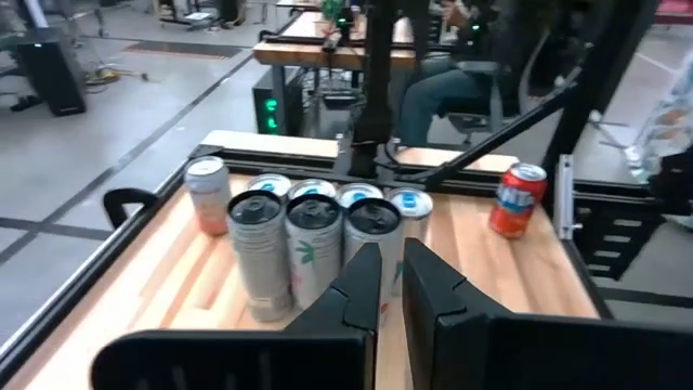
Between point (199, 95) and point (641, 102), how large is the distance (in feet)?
13.59

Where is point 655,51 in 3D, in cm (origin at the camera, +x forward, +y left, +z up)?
(435.2, -384.7, 183.4)

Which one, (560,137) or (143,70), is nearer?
(560,137)

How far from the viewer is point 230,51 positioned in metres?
4.49

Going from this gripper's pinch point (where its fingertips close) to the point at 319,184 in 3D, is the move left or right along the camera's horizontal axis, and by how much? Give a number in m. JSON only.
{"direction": "left", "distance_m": 0.044}

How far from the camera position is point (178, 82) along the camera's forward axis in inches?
140.19

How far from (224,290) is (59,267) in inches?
64.08

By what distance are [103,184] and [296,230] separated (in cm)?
235.1

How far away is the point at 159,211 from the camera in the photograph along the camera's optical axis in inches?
25.24

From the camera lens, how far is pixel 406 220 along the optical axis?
38.0 centimetres

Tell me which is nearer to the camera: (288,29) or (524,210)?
(524,210)

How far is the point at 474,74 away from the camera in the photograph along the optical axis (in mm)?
1694

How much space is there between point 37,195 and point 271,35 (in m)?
1.69

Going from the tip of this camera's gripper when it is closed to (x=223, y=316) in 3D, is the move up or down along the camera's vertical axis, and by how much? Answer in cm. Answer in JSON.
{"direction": "down", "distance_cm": 14.2}

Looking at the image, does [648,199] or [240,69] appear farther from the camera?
[240,69]

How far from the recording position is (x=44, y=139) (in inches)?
102.43

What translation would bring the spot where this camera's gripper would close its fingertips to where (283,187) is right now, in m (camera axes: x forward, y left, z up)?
(0.298, 0.086, 0.031)

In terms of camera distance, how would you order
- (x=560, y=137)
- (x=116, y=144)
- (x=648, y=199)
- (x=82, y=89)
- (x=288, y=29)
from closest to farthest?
(x=560, y=137), (x=648, y=199), (x=288, y=29), (x=116, y=144), (x=82, y=89)

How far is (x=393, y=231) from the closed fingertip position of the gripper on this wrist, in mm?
221

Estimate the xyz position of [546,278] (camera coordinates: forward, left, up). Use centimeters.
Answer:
(54.2, -30.7, -12.6)

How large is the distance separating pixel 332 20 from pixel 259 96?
638 millimetres

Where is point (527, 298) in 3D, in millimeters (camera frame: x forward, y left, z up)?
(510, -262, -147)

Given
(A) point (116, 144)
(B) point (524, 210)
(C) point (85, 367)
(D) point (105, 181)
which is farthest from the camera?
(A) point (116, 144)

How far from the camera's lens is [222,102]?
3.22 meters

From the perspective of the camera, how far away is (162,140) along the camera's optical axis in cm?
261.5

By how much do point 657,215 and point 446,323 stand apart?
33.42 inches

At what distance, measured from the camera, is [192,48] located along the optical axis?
4549 mm
